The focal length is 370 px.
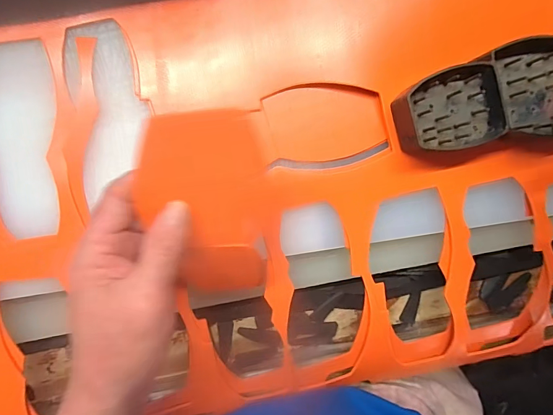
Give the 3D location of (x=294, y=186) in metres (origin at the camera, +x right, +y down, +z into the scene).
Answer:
(0.015, -0.018, 0.314)

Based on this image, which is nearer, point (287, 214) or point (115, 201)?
point (115, 201)

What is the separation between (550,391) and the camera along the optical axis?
4.172 ft

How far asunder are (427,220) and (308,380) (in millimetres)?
179

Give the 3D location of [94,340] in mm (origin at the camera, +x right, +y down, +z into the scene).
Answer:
(-98, 71, 202)

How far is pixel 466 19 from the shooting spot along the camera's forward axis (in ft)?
0.989

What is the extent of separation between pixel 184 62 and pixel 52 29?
0.354 ft

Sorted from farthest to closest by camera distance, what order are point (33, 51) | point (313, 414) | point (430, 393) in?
point (430, 393)
point (313, 414)
point (33, 51)

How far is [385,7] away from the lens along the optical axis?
297 millimetres

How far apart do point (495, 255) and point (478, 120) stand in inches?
6.10

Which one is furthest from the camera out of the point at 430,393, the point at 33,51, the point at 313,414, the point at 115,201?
the point at 430,393

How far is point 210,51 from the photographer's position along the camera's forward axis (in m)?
0.299

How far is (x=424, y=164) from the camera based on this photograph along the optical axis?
318 millimetres

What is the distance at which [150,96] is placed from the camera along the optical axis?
0.981 feet

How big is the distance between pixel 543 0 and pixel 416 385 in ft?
1.207

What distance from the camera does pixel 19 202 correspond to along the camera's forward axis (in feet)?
1.000

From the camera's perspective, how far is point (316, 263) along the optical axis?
0.331 meters

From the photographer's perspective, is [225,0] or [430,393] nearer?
[225,0]

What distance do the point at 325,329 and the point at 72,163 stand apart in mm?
287

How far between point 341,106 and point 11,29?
0.274 m

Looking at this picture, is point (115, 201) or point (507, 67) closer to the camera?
point (115, 201)

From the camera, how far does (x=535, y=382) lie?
1.295 metres

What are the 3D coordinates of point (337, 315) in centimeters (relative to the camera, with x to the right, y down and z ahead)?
(6.2, 11.0, 39.3)
